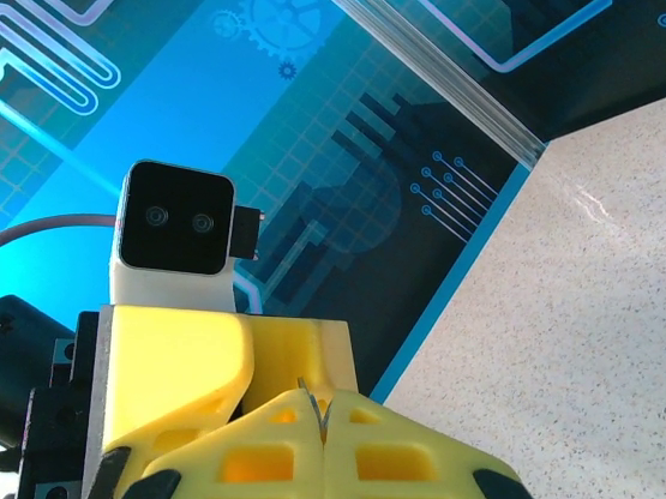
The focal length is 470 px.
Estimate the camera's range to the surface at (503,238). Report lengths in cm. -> Close to 73 cm.
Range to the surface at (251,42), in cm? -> Maybe 77 cm.
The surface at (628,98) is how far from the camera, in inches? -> Its depth is about 27 in.
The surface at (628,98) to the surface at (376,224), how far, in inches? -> Best guess: 16 in.
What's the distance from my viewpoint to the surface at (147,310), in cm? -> The surface at (147,310) sits about 11 cm away.
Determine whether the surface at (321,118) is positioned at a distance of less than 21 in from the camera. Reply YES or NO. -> NO
